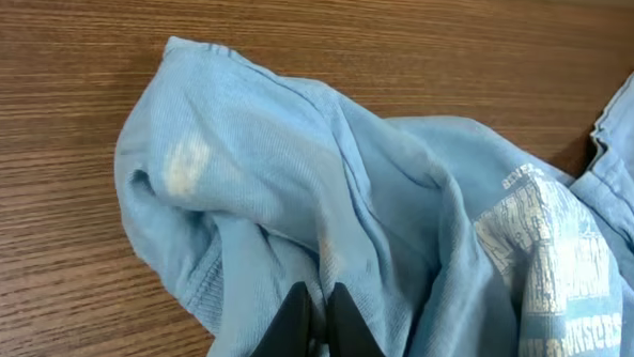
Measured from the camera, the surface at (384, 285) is 5.1 inches away.
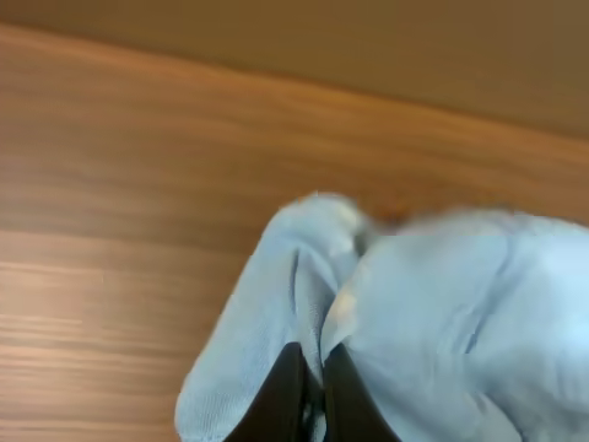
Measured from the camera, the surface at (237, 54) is 8.1 inches away.
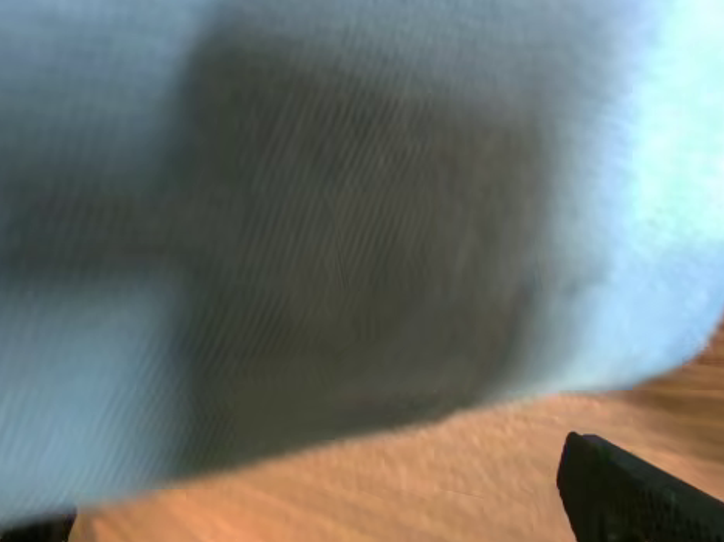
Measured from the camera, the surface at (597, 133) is 4.0 inches away.
